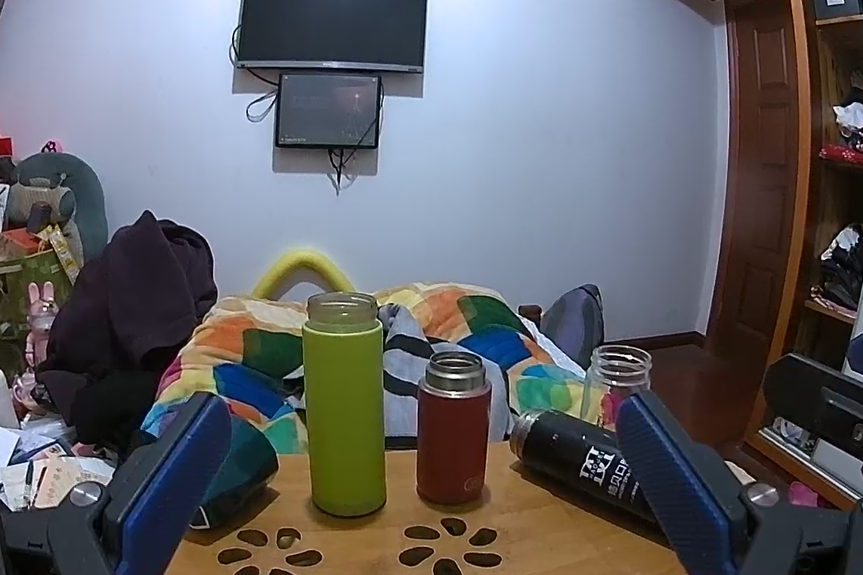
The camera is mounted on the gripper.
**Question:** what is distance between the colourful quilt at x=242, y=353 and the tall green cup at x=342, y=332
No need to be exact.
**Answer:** 24 in

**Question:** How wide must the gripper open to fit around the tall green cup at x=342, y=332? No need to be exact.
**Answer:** 2 in

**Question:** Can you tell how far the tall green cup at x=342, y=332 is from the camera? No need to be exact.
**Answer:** 13 in

